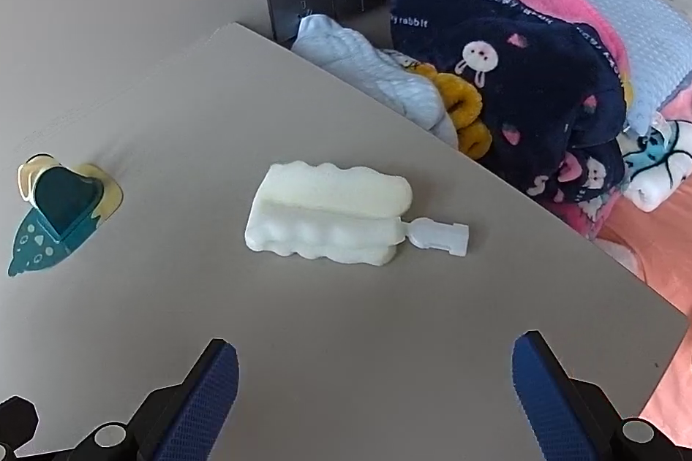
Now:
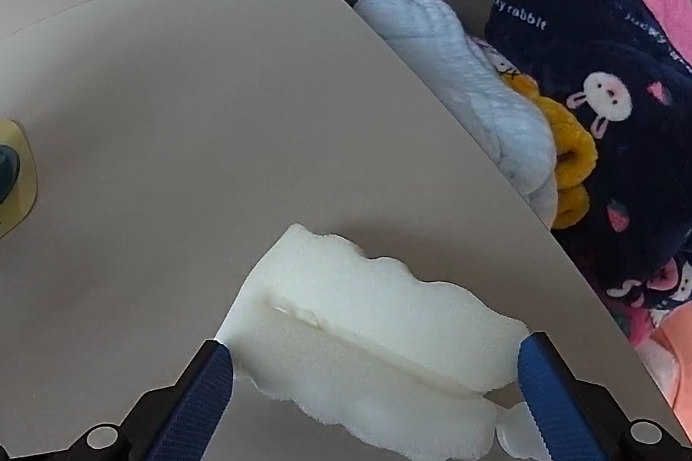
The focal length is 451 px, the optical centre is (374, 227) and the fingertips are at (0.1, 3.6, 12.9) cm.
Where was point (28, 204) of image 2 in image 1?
[118, 201]
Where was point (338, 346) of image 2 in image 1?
[312, 212]
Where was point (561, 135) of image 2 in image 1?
[448, 90]
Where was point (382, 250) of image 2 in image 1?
[322, 161]
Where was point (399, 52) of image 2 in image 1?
[329, 71]
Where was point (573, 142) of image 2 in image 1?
[459, 93]
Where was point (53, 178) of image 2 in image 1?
[131, 184]
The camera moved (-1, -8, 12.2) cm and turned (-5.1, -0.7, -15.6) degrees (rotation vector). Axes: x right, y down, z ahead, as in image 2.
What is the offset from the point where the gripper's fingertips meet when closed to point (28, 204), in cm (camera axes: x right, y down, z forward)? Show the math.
In image 1: (118, 201)
Lens distortion: too large to triangulate
Depth by eye ≈ 15.4 cm
Right of the camera ≈ -15.1 cm
Down from the camera ≈ -1.0 cm
Offset = (right, down, depth) - fingertips = (-15.1, -1.0, 15.4) - (0.1, 3.6, 12.9) = (-15.2, -4.6, 2.5) cm
Between the fingers? no
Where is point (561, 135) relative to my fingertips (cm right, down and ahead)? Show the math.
In image 1: (448, 90)
Lens distortion: too large to triangulate
Depth by eye ≈ 27.9 cm
Right of the camera ≈ 12.5 cm
Down from the camera ≈ -6.2 cm
Offset = (right, down, depth) - fingertips = (12.5, -6.2, 27.9) - (0.1, 3.6, 12.9) = (12.4, -9.8, 15.0) cm
Between the fingers? no
